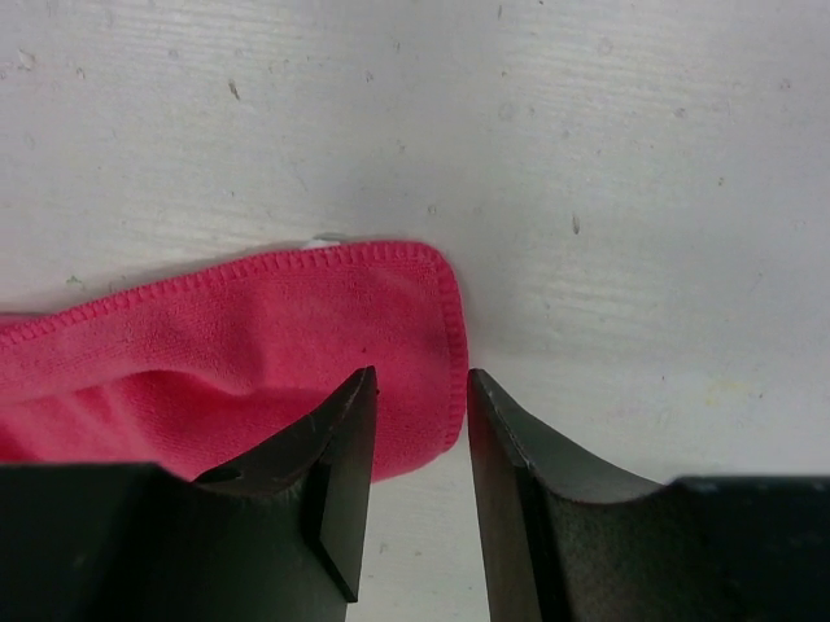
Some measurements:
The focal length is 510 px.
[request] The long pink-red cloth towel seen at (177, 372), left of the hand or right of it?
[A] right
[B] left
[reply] B
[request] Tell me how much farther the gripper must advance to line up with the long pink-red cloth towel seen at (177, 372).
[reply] 0.7 in.
